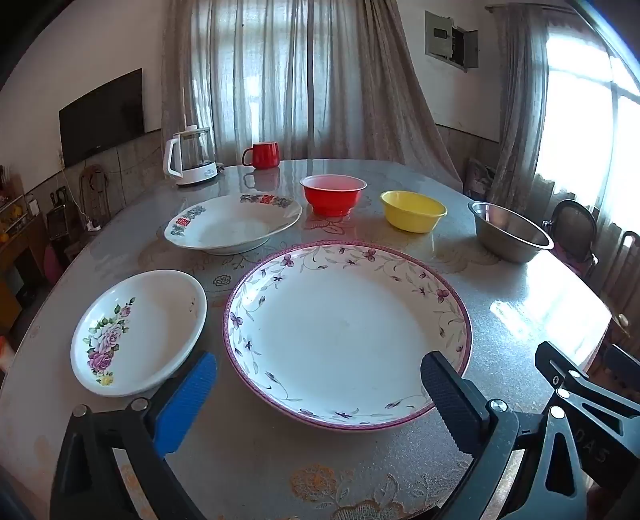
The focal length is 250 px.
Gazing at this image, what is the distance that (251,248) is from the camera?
1.015 feet

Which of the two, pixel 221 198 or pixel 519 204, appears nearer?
pixel 221 198

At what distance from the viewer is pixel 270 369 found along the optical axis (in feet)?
0.546

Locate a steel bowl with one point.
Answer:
(510, 232)

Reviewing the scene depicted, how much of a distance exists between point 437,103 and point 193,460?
2833 millimetres

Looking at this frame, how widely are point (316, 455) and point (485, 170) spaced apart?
286.1 cm

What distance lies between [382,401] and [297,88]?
78.52 inches

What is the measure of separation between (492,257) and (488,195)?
7.736ft

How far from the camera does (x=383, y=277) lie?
0.254 meters

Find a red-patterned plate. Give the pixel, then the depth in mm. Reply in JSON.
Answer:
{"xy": [234, 224], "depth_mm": 370}

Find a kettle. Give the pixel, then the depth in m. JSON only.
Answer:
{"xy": [191, 155], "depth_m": 0.565}

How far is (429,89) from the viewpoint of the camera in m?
1.681

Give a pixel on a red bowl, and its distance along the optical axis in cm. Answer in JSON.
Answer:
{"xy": [333, 194], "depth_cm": 36.4}

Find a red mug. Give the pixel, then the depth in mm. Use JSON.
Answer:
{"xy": [262, 155], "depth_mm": 694}

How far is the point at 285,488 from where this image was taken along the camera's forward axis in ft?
0.344

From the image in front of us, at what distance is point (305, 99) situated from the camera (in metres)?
1.500

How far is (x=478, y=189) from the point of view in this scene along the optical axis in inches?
82.42

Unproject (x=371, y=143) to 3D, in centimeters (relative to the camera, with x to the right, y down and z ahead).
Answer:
(40.8, -104.3, 165.1)

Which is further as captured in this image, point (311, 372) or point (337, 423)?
point (311, 372)

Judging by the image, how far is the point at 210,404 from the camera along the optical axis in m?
0.148

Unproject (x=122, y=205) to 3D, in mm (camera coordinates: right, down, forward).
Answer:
(-1757, -660, 1617)

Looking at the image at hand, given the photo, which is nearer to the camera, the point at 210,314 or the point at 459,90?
the point at 210,314

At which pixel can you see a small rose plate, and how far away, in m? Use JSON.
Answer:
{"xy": [140, 332], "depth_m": 0.185}
